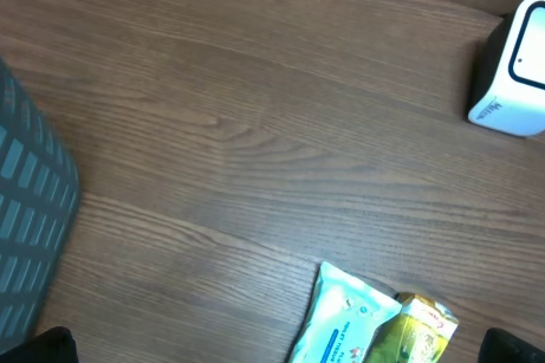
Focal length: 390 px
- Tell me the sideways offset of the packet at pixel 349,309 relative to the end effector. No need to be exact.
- 0.08 metres right
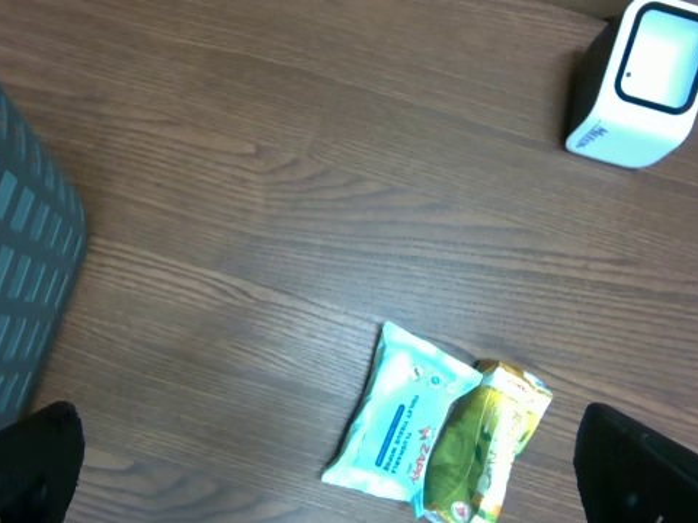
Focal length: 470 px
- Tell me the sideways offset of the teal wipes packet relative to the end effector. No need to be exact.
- 0.08 metres right
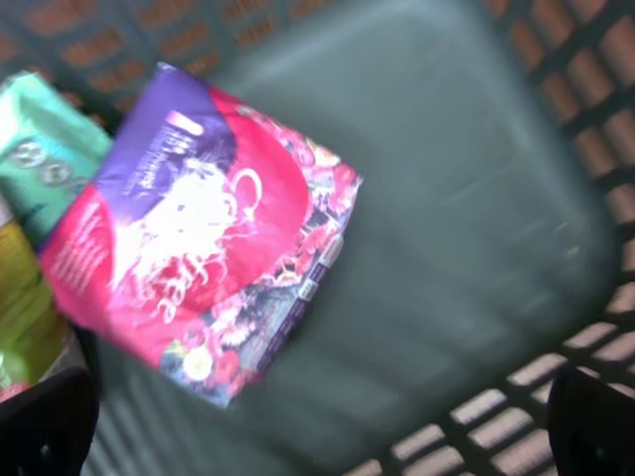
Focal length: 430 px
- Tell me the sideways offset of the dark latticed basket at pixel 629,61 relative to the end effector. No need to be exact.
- 0.14 metres right
